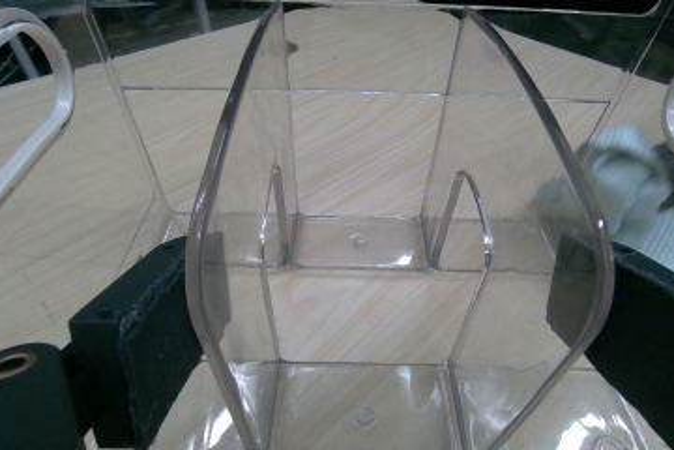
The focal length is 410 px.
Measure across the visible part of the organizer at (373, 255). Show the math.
Real size ≈ 7.4 cm
Edge pixels: (191, 225), (603, 225)
Size in pixels = 603 − 191 = 412 px
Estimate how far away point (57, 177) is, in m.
0.277
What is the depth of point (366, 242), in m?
0.242
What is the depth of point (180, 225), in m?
0.247
